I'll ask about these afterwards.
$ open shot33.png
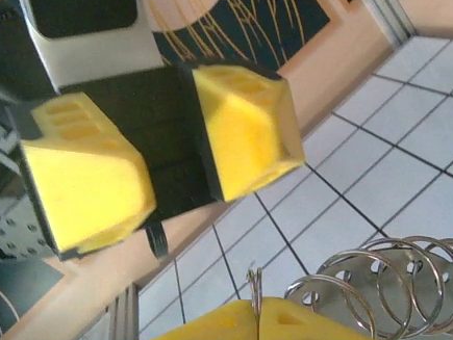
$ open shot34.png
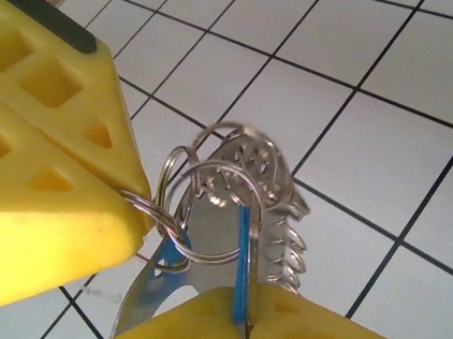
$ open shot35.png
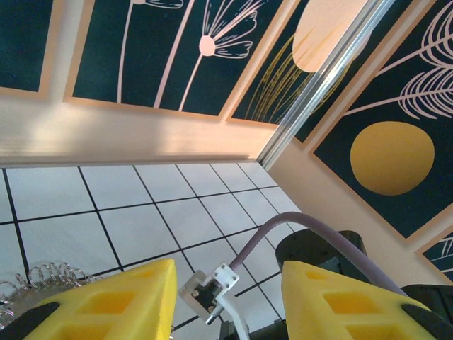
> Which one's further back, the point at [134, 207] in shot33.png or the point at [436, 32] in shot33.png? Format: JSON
{"estimate": "point at [436, 32] in shot33.png"}
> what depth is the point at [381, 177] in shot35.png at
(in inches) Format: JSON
{"estimate_in": 27}
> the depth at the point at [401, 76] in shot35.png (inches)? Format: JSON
{"estimate_in": 25}
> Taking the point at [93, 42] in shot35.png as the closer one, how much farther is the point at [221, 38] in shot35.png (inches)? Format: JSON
{"estimate_in": 5}
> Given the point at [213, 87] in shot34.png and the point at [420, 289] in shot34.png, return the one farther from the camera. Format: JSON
{"estimate": "point at [213, 87] in shot34.png"}
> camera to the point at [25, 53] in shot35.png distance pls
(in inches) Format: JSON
{"estimate_in": 13}
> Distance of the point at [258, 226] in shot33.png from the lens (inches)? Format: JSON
{"estimate_in": 26}
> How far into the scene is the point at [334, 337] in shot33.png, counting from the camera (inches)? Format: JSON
{"estimate_in": 3}
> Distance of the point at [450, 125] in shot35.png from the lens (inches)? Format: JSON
{"estimate_in": 23}
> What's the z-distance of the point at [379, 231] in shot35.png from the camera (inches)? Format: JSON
{"estimate_in": 27}
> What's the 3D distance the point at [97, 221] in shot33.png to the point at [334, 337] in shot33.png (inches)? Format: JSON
{"estimate_in": 3}
